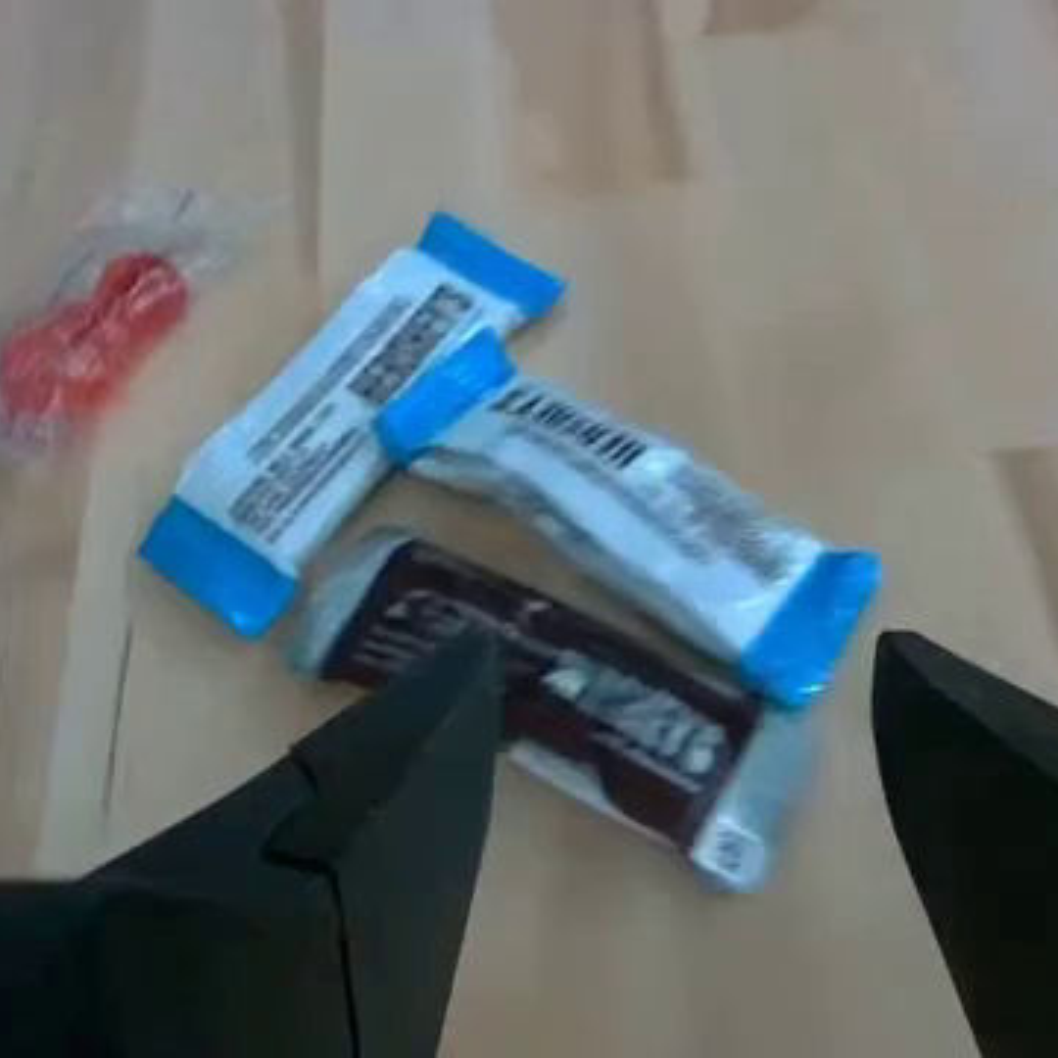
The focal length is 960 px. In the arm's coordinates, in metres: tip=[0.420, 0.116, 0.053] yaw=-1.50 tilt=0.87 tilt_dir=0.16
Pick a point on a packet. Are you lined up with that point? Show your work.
Packet: at (286, 468)
Where the gripper would land if lowered straight down: (715, 782)
Gap right in the image ≈ -0.077 m
Gap up in the image ≈ 0.059 m
Image right, in the arm's axes = (cos(yaw), sin(yaw)) = (cos(-1.50), sin(-1.50)) = (0.071, -0.997)
Image up, in the arm's axes = (-sin(yaw), cos(yaw)) = (0.997, 0.071)
Move = gap right × image right + gap up × image up = -0.077 × (0.071, -0.997) + 0.059 × (0.997, 0.071) = (0.053, 0.081) m
New position = tip + move = (0.420, 0.116) + (0.053, 0.081) = (0.473, 0.197) m
Length of the move = √(0.053² + 0.081²) = 0.097 m
Lined up (within 0.02 m)? 0.097 ≥ 0.02, so no
